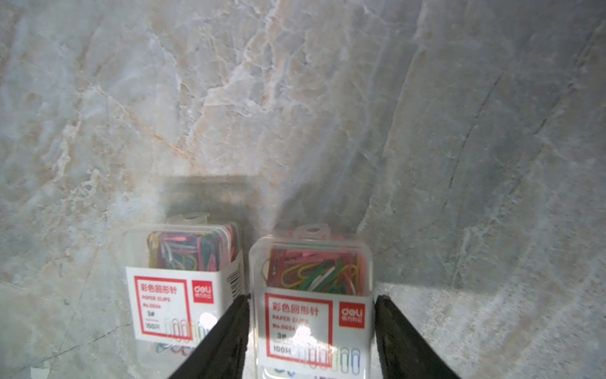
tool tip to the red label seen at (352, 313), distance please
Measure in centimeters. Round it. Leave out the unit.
2
